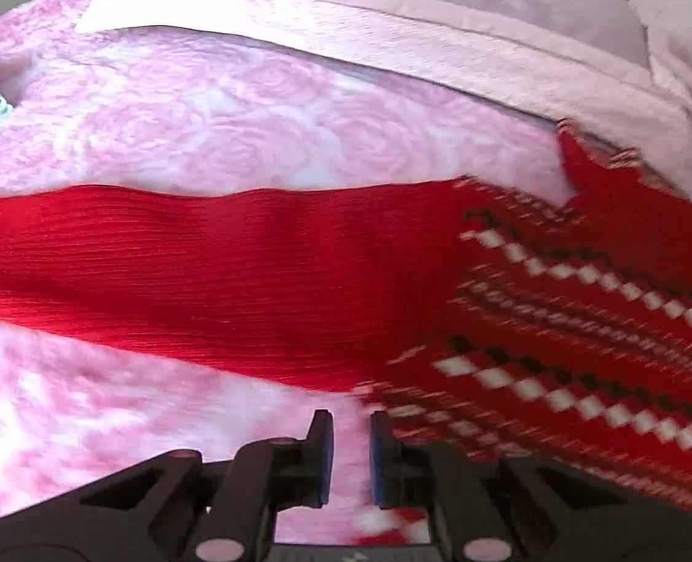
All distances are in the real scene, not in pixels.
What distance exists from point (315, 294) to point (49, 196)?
0.639 ft

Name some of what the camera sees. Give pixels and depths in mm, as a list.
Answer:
- pale pink folded quilt (425, 29): 401 mm
- red knit sweater (578, 348): 258 mm
- pink bedspread (180, 103): 379 mm

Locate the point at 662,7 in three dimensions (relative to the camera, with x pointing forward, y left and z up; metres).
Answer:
(0.437, -0.440, 0.398)

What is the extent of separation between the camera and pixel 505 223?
30.7 centimetres

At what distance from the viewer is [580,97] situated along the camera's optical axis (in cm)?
40.1

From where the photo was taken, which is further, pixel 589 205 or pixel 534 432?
pixel 589 205

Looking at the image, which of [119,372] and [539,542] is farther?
[119,372]

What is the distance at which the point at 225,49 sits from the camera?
460mm

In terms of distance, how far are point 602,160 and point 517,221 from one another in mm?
183

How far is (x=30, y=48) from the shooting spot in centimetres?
42.9

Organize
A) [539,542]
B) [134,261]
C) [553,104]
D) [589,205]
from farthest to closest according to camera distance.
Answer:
[553,104] → [589,205] → [134,261] → [539,542]

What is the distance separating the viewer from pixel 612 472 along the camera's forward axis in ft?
0.673

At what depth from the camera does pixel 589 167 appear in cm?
38.5

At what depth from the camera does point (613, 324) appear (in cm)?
27.4

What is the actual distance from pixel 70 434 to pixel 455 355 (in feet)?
0.666

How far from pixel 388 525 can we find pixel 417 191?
0.735ft

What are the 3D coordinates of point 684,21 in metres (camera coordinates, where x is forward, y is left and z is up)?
(0.407, -0.446, 0.359)

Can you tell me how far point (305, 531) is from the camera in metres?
0.173
